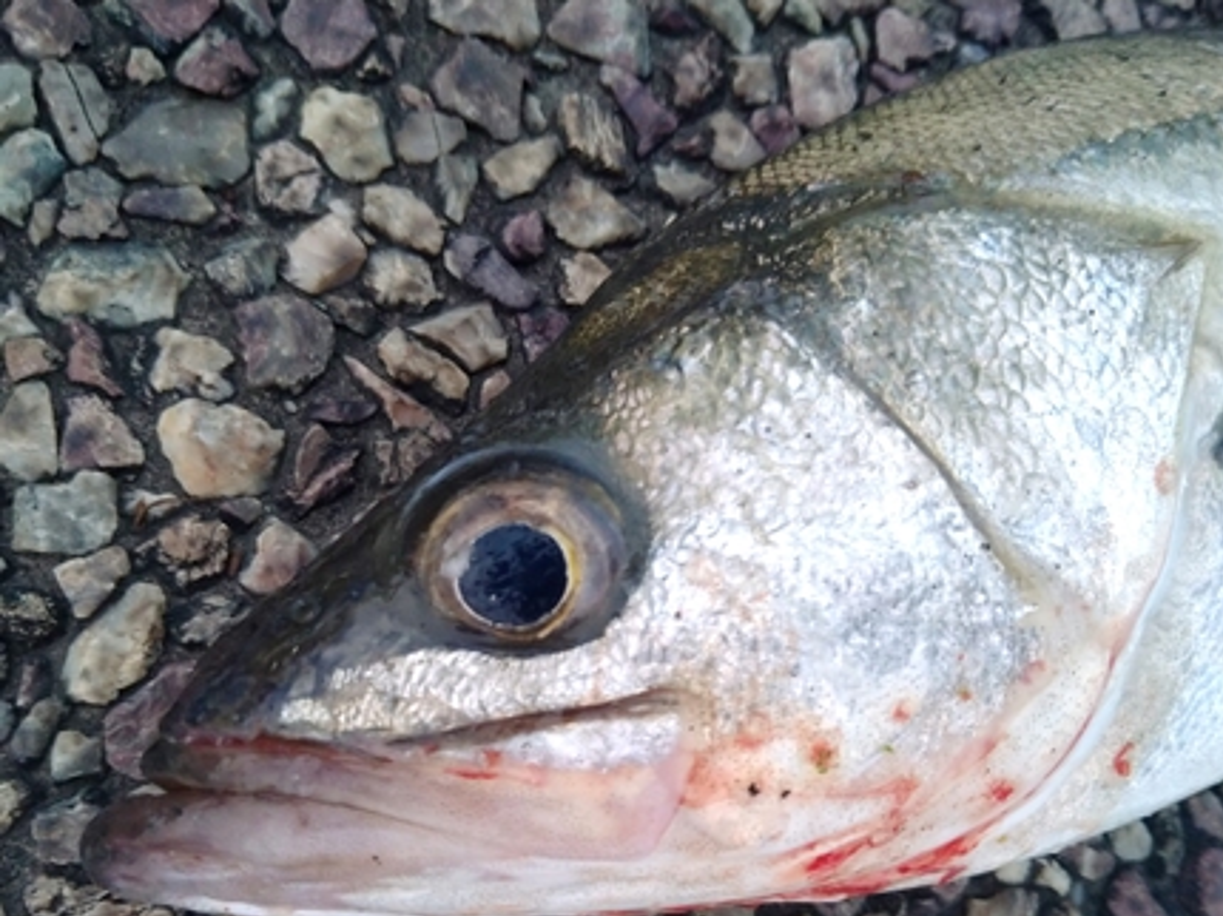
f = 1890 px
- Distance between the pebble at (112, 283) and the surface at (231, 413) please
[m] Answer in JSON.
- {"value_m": 0.019}
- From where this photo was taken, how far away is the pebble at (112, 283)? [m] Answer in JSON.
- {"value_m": 0.209}
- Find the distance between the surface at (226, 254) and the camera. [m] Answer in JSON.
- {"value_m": 0.213}
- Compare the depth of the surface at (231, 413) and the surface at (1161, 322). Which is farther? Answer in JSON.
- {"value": "surface at (231, 413)"}
